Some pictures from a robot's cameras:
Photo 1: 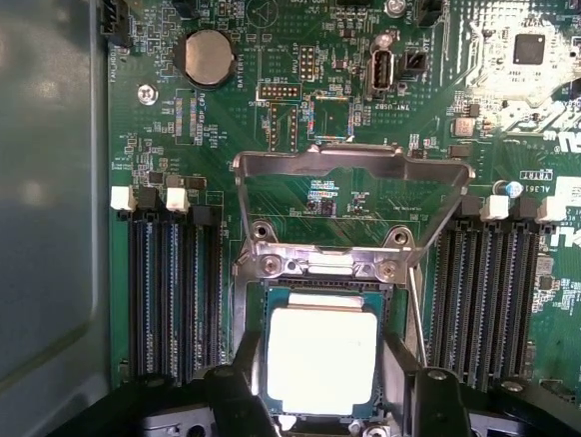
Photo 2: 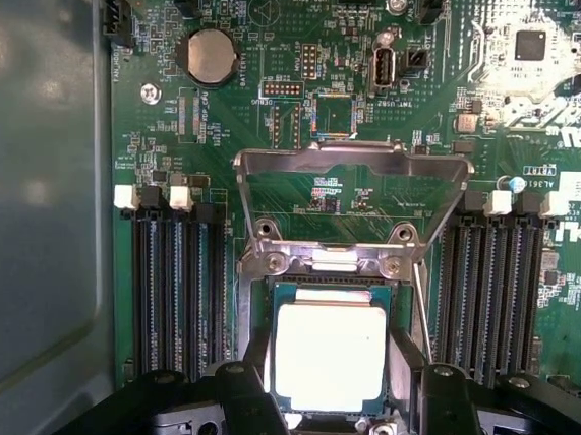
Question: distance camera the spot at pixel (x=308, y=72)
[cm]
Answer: 15.5 cm

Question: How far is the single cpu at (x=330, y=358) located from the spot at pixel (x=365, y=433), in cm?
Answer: 3.7 cm

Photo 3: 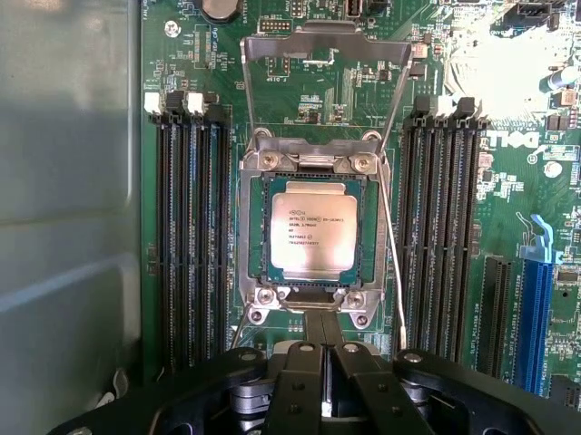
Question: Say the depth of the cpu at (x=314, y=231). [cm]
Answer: 17.8 cm

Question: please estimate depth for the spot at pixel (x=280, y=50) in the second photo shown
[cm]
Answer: 15.5 cm

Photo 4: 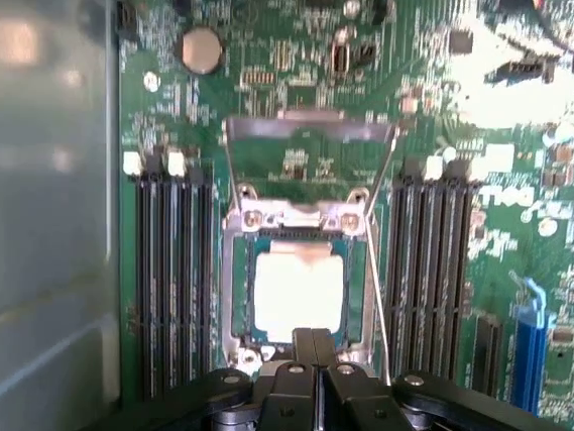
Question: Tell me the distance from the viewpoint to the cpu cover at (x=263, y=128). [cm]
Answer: 19.2 cm

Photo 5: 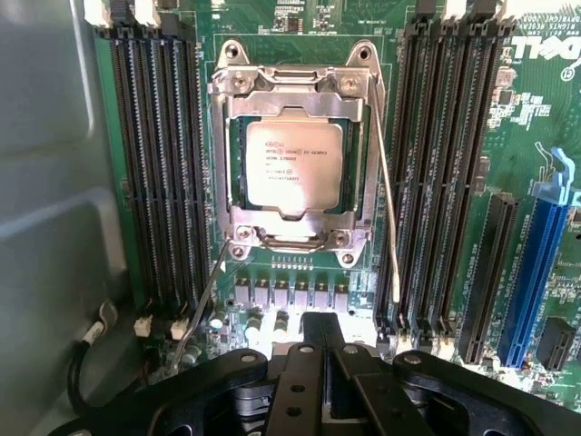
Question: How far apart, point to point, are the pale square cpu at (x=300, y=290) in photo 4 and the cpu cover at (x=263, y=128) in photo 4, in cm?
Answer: 7.9 cm

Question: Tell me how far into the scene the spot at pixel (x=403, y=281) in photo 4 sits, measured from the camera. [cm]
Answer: 19.4 cm

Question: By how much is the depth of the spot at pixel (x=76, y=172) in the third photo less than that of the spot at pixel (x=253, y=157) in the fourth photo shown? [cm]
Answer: 5.6 cm

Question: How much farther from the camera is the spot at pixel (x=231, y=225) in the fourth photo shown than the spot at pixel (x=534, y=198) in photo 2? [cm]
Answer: 5.5 cm

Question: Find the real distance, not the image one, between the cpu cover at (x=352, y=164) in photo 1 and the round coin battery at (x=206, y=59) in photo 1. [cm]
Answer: 8.2 cm

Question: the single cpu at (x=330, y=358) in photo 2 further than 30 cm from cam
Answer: No

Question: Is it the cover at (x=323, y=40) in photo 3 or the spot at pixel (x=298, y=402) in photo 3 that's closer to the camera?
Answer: The spot at pixel (x=298, y=402) in photo 3

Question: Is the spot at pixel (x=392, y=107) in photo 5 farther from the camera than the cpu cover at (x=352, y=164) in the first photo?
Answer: Yes

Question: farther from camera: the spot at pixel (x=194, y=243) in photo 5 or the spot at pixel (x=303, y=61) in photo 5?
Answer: The spot at pixel (x=194, y=243) in photo 5

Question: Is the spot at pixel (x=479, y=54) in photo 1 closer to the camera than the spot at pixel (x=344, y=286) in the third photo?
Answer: Yes

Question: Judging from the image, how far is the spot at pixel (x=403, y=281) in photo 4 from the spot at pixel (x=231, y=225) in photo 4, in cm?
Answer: 8.8 cm

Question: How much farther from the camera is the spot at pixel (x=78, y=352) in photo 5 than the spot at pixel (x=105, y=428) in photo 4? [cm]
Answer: 8.7 cm

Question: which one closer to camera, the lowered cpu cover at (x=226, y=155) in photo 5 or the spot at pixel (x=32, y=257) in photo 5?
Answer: The spot at pixel (x=32, y=257) in photo 5

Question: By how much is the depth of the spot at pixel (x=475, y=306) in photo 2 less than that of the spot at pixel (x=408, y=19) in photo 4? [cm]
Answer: 3.1 cm

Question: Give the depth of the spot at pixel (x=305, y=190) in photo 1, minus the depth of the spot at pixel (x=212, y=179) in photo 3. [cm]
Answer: -2.7 cm

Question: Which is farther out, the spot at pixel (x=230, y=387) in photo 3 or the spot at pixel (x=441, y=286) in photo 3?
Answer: The spot at pixel (x=441, y=286) in photo 3

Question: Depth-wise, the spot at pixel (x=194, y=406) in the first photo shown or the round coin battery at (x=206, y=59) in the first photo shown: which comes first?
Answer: The spot at pixel (x=194, y=406) in the first photo shown

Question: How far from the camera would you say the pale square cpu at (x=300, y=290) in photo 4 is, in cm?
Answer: 19.0 cm

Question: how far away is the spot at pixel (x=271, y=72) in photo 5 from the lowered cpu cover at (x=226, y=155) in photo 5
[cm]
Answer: 4.2 cm

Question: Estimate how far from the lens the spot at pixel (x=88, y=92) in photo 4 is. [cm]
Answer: 16.8 cm

